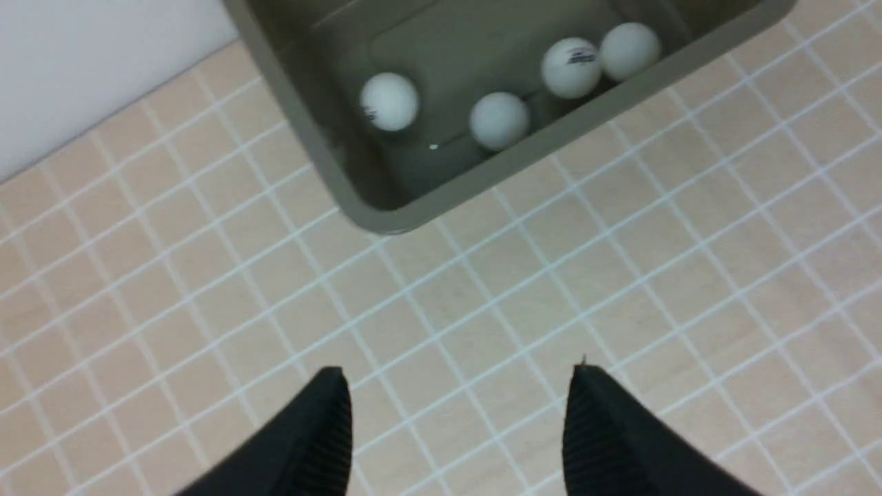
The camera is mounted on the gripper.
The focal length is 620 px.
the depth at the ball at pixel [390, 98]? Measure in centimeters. 42.3 cm.
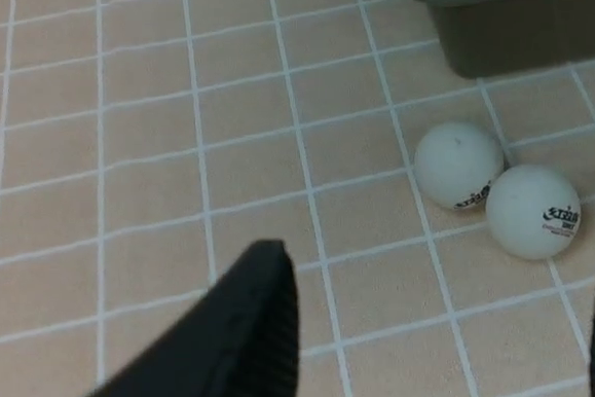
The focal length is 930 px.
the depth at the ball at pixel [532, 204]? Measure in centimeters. 37.8 cm.
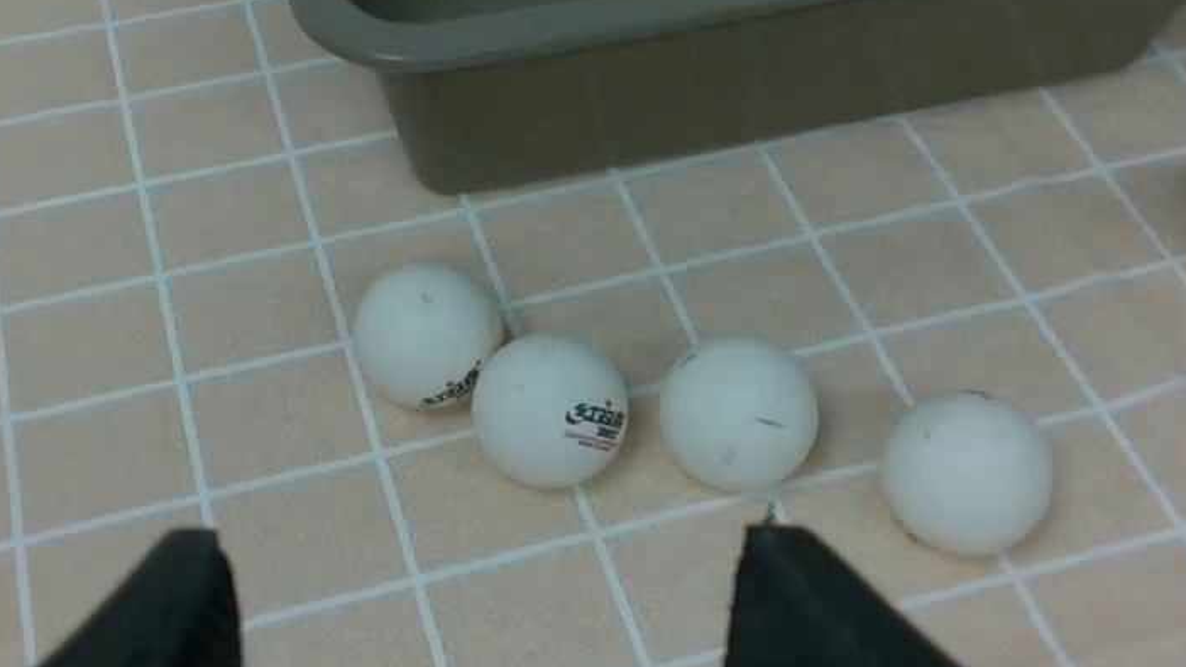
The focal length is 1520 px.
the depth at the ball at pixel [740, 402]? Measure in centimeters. 37.5 cm.
